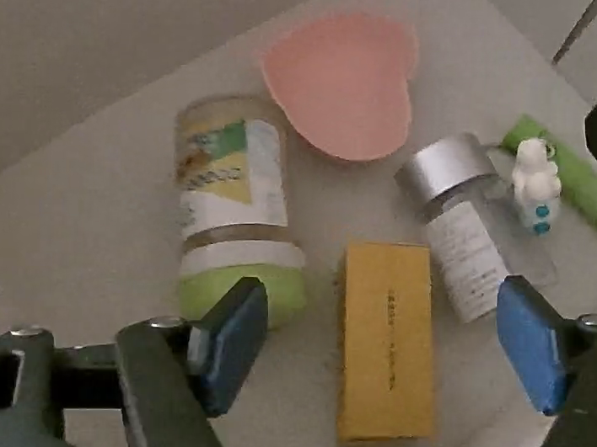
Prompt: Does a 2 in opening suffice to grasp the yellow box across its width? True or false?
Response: True

